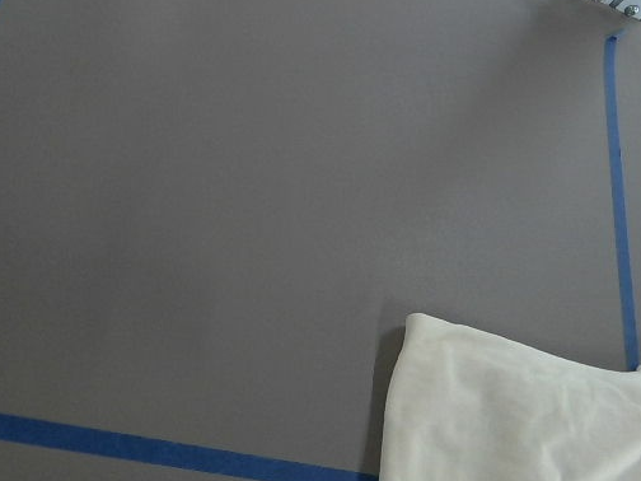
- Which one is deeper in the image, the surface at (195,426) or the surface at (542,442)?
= surface at (542,442)
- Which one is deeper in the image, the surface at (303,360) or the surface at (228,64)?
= surface at (228,64)
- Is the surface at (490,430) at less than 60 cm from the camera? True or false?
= true
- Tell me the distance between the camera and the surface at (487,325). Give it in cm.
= 32.9
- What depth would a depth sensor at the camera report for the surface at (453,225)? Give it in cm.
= 34.5
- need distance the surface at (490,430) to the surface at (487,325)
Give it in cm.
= 5.8
